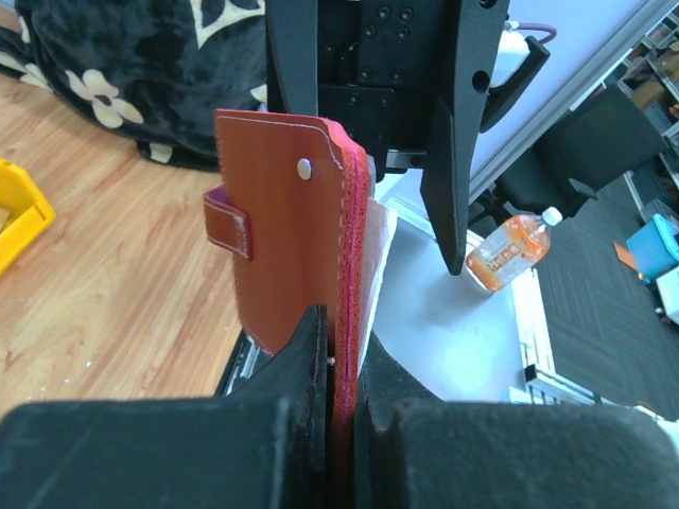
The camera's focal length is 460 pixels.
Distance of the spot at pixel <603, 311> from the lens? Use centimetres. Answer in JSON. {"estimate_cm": 295.8}
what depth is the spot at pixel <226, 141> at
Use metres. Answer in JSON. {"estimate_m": 0.175}
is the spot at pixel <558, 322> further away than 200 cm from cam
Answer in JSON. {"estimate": true}
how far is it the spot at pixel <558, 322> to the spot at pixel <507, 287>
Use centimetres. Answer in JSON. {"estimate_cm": 188.3}
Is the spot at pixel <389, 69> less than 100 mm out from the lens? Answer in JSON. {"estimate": false}
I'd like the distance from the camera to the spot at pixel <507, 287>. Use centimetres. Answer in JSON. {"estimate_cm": 98.3}
